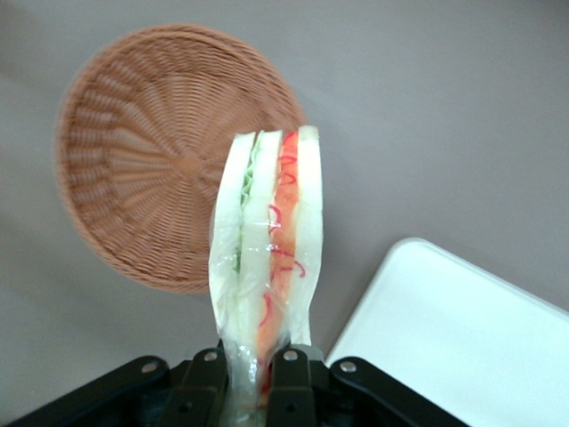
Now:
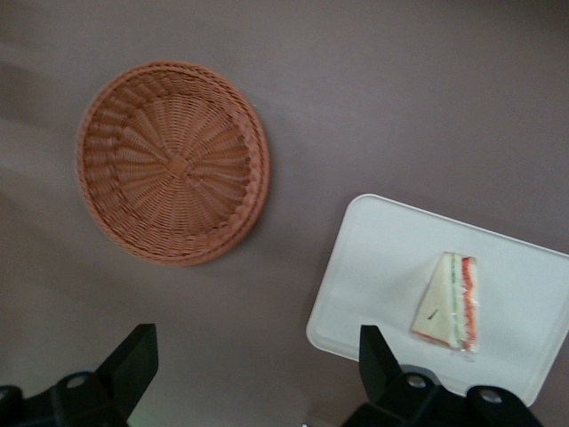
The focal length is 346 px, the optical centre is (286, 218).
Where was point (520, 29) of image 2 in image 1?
out of view
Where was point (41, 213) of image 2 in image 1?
[1, 192]
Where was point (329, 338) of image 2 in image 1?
hidden
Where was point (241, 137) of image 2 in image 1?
hidden
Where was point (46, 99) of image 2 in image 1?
[28, 46]
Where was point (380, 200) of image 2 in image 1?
[432, 249]
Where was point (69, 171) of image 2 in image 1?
[46, 145]
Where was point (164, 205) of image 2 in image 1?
[163, 209]
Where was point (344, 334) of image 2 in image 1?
hidden
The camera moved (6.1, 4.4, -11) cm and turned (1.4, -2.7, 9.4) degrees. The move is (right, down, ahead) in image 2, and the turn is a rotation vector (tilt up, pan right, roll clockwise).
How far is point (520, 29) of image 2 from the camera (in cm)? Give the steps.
Same point in image 1: out of view, so can't triangulate
Depth by eye: about 47.6 cm
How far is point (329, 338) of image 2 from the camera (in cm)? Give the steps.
Same point in image 1: hidden, so can't triangulate
Depth by eye: about 56.6 cm
